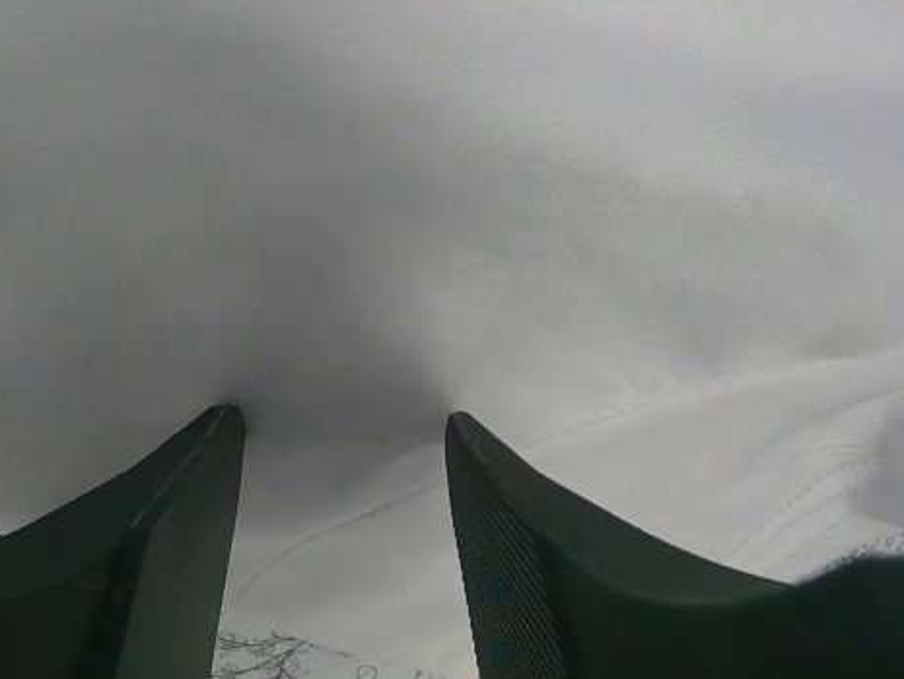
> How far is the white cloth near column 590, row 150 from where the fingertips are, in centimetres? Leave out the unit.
6.8
